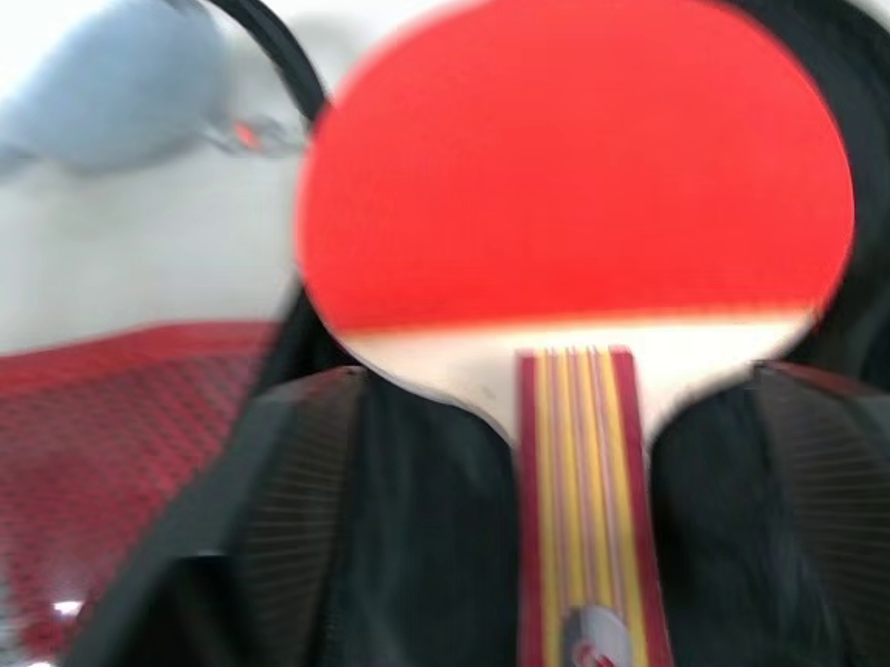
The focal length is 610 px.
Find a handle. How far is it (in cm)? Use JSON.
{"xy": [577, 489], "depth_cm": 12.5}
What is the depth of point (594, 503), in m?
0.123
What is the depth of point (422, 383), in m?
0.151
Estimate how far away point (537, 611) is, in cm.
11.4
